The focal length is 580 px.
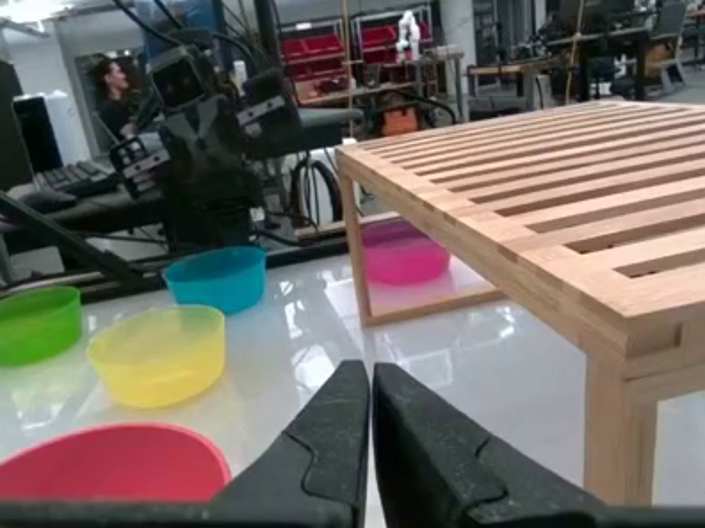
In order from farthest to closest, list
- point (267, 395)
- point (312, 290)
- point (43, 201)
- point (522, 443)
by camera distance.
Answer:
1. point (43, 201)
2. point (312, 290)
3. point (267, 395)
4. point (522, 443)

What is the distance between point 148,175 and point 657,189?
47.3 centimetres

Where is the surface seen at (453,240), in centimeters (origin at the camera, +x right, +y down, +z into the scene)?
(4.3, -1.0, 25.4)

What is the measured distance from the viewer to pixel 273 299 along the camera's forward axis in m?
0.674

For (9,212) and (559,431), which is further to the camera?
(9,212)

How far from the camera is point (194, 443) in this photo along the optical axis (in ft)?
0.972

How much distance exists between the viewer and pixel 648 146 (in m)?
0.323

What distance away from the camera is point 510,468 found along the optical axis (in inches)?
2.64

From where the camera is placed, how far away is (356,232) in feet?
1.768

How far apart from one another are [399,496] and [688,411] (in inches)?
14.81

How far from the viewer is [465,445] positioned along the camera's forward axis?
0.072m

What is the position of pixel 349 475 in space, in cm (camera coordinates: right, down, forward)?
(0.0, 2.4, 6.4)

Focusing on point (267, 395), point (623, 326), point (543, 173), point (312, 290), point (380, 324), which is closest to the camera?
point (623, 326)

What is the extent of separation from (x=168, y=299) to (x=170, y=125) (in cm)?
24.9

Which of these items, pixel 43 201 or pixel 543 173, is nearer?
pixel 543 173

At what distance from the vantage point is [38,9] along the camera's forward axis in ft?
12.242

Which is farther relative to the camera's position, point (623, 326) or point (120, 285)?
point (120, 285)

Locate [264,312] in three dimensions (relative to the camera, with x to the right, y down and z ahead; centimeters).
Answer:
(-9.9, 5.4, 64.0)

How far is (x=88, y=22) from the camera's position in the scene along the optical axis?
12.503 ft

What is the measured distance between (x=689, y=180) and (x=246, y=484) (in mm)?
245

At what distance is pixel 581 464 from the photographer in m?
0.351

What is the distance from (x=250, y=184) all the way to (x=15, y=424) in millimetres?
399

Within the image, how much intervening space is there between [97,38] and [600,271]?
435.6 centimetres
